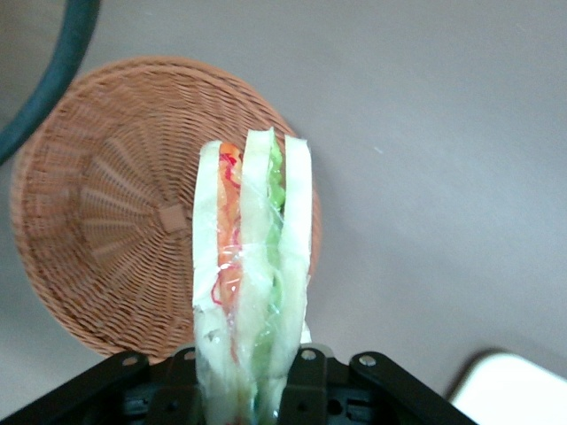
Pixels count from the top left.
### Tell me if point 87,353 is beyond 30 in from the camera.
nope

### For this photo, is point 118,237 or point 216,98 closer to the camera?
point 216,98

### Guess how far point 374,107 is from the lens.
approx. 13.0 in

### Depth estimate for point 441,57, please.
approx. 12.5 in

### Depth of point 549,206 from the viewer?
approx. 12.8 in

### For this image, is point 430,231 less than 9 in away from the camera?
nope

